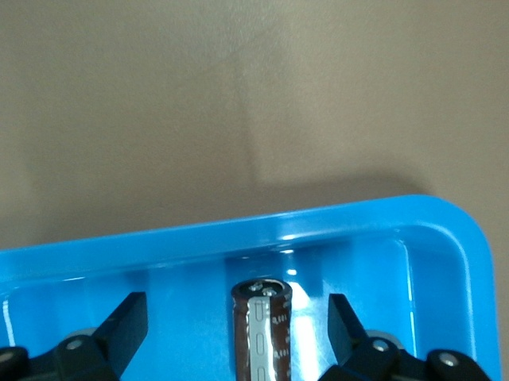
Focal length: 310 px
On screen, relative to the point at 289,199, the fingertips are lower.
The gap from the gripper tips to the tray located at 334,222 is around 0.07 meters.
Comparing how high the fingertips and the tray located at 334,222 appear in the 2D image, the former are lower.
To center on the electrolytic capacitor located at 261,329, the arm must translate right.
